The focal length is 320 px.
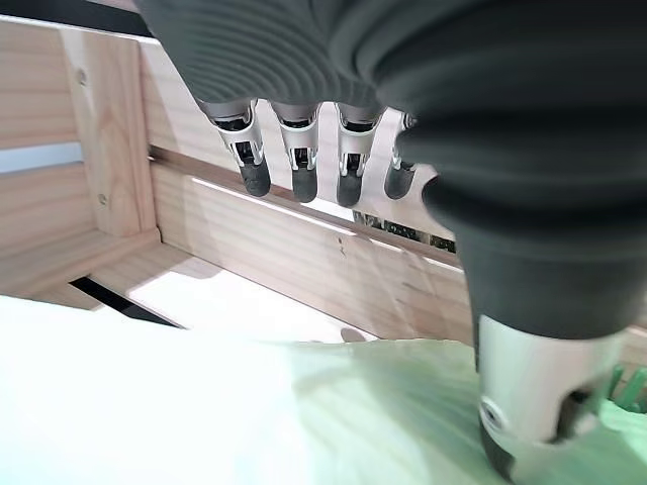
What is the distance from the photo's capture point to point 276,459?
0.10 meters

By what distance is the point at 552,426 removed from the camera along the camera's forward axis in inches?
2.97

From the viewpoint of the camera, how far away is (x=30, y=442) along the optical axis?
0.413 feet

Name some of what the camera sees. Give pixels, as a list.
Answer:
- slatted wooden back wall (335, 262)

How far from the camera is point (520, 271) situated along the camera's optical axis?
6.1 cm

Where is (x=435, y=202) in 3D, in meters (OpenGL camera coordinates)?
(0.023, 0.013, -0.071)

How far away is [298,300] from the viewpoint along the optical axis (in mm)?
300

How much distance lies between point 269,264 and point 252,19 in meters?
0.25

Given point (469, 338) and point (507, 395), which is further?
point (469, 338)

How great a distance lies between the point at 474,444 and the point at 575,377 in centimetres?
4.4

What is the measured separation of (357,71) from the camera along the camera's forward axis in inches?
2.71

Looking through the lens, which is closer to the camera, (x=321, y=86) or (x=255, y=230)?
(x=321, y=86)

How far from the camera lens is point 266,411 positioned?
113 millimetres

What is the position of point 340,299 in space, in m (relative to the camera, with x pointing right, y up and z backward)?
(0.008, -0.034, -0.276)

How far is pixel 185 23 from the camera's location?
6.7 cm

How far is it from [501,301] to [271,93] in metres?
0.08

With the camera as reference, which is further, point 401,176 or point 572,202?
point 401,176
